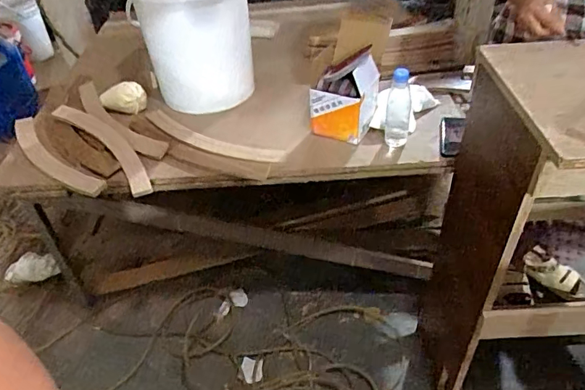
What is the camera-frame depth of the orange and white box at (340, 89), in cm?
114.9
